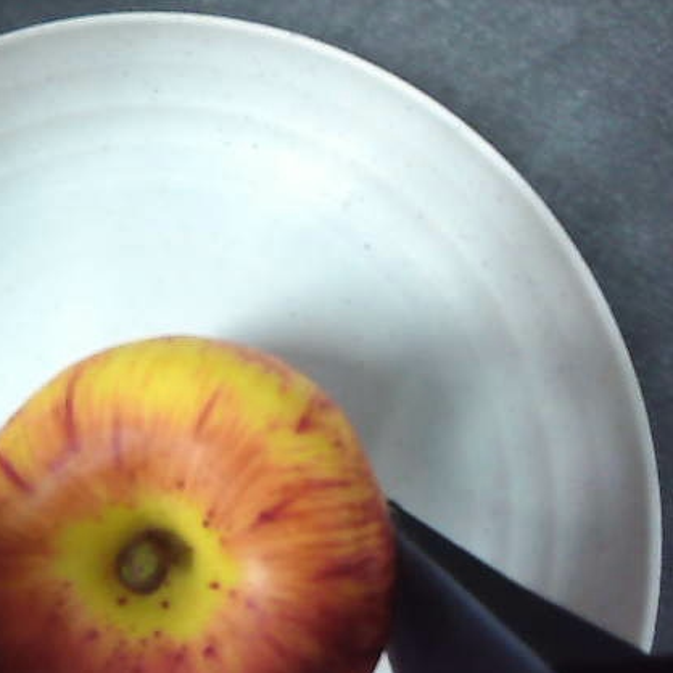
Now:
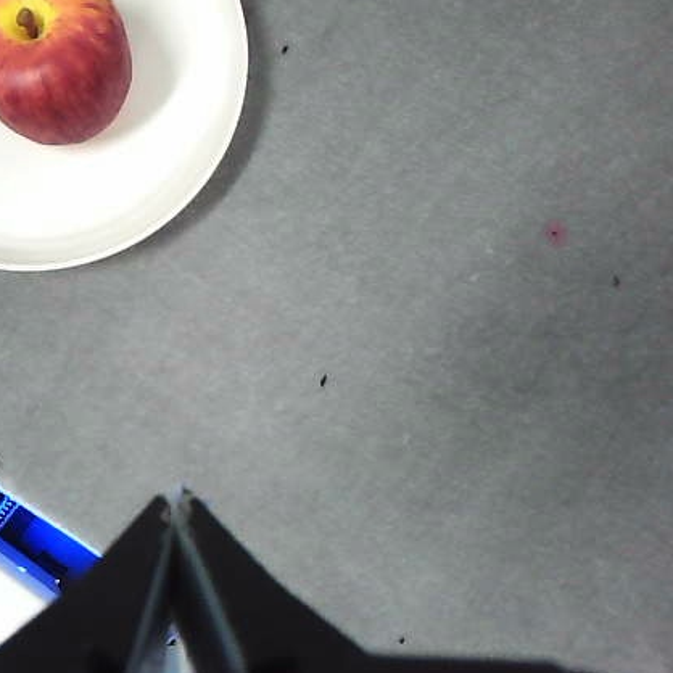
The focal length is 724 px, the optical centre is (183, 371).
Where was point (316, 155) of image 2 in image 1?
out of view
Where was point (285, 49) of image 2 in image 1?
out of view
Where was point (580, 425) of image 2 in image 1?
out of view
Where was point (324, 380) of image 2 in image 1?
out of view
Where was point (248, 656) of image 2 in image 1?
on the gripper
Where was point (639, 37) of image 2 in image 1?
out of view
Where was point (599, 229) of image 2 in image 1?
out of view
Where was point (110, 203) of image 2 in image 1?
out of view
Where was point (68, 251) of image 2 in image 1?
out of view
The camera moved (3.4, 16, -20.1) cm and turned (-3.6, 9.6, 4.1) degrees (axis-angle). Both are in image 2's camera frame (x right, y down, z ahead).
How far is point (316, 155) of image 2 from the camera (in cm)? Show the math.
In image 1: out of view, so can't triangulate
Estimated depth ≈ 35.6 cm
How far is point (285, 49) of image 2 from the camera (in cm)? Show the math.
In image 1: out of view, so can't triangulate
Estimated depth ≈ 36.3 cm
